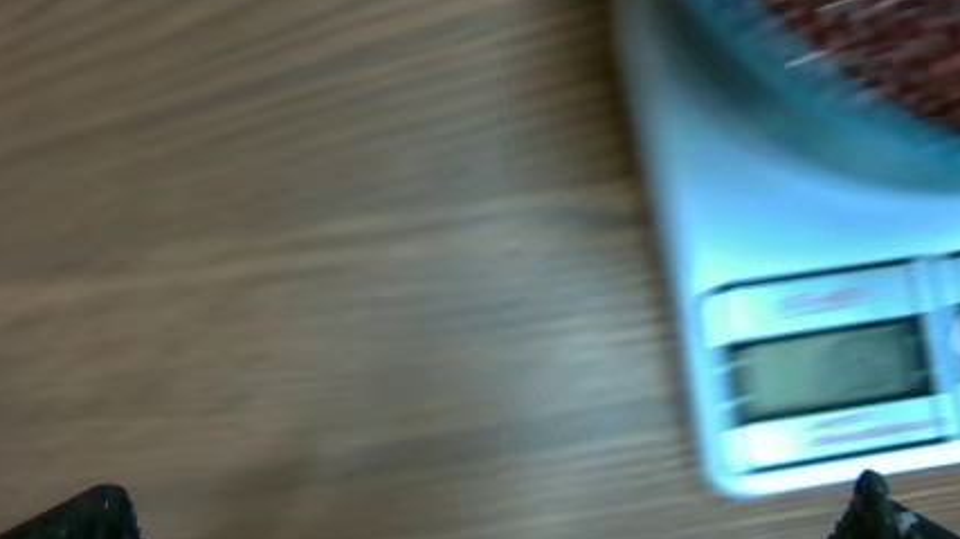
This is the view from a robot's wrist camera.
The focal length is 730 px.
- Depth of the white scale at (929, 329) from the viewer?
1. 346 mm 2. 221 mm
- 2. 221 mm
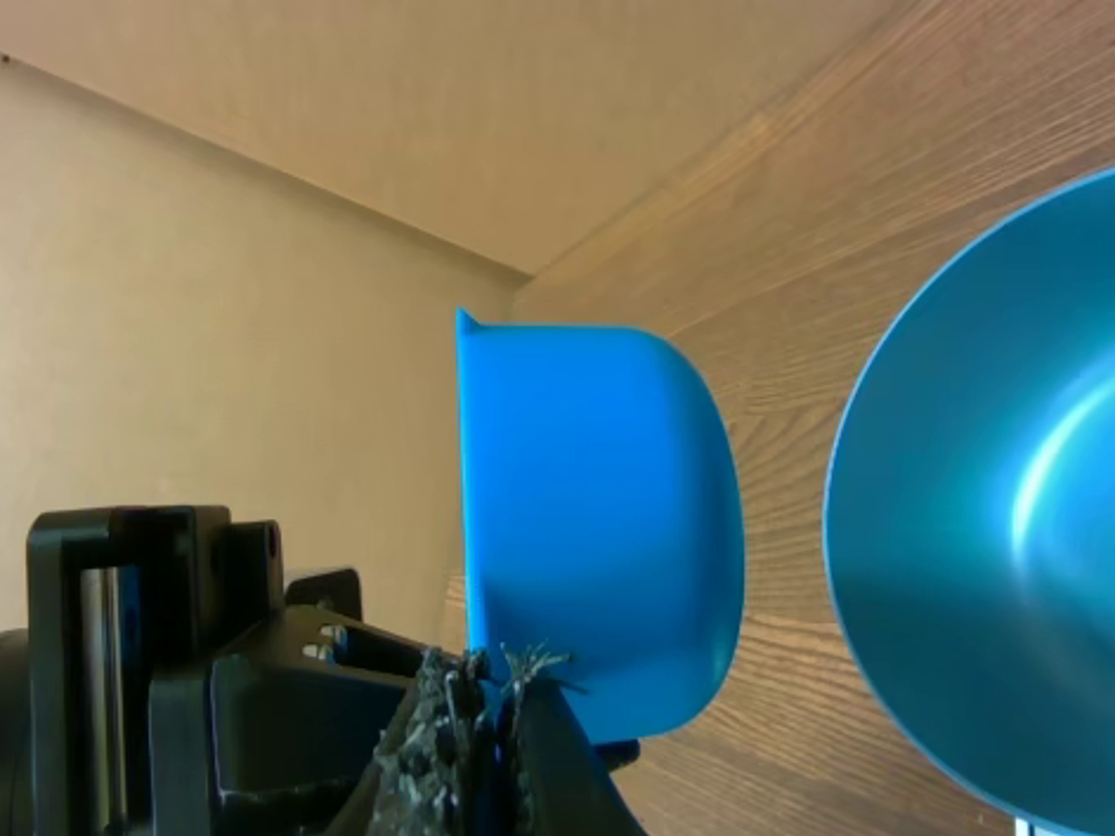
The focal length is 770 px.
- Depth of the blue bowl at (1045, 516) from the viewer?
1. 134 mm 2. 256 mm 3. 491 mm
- 2. 256 mm
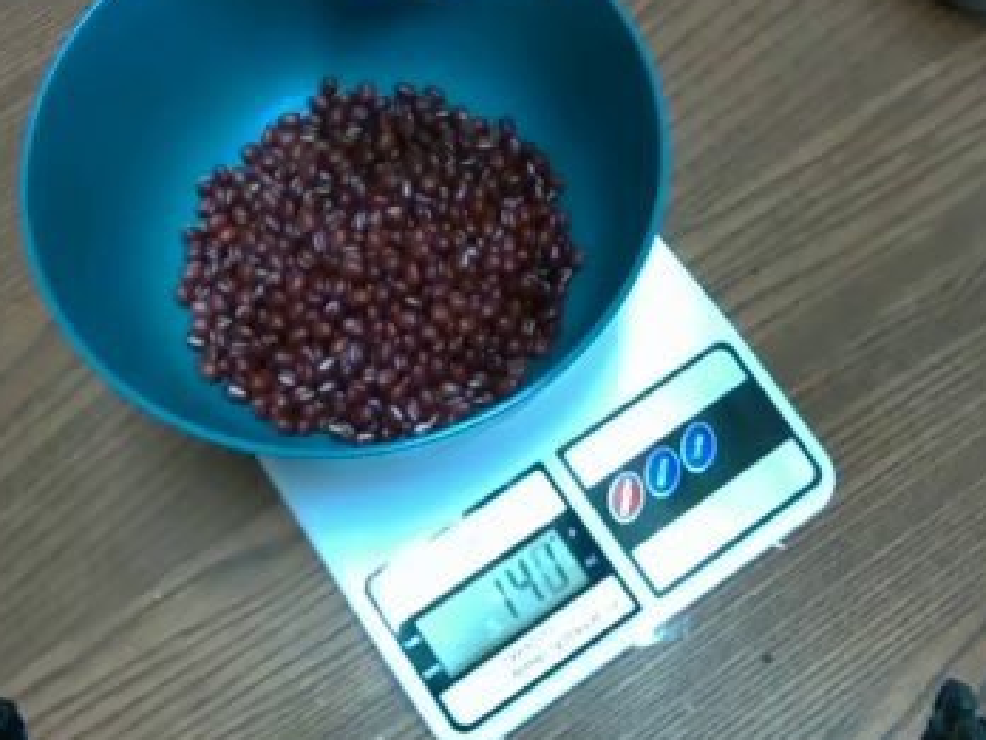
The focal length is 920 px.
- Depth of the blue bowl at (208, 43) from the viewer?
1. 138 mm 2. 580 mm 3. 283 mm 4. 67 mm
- 3. 283 mm
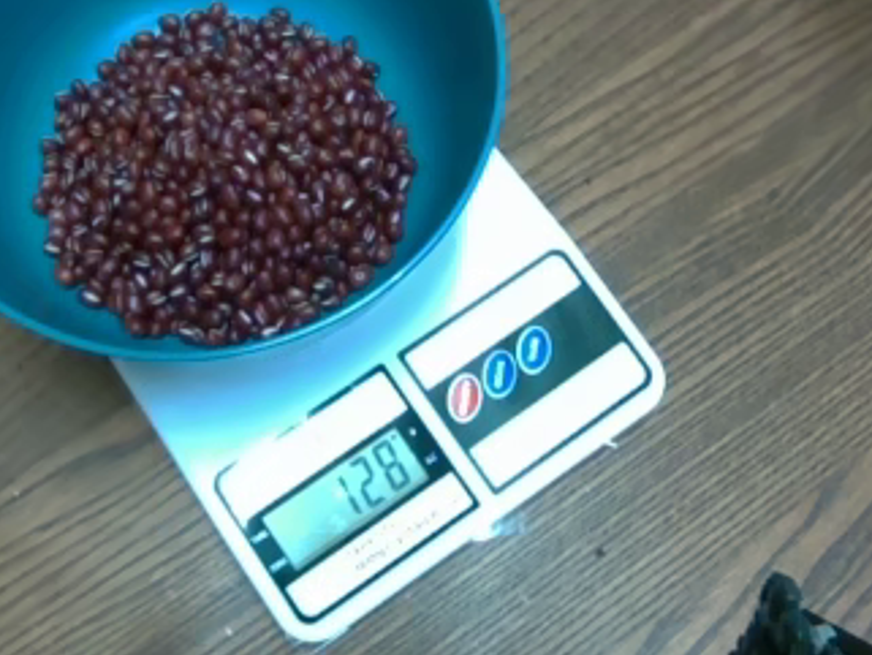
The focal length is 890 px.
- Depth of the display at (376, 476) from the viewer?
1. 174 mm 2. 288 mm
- 2. 288 mm
